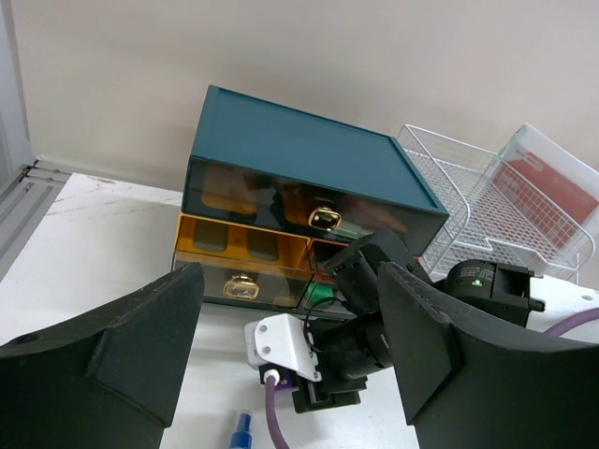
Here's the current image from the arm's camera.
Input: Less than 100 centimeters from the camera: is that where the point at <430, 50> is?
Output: yes
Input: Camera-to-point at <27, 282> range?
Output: approximately 46.2 centimeters
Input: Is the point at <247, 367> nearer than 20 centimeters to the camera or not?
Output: no
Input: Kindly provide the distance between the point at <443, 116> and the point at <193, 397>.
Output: approximately 65.1 centimeters
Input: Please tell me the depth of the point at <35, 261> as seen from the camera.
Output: approximately 49.0 centimeters
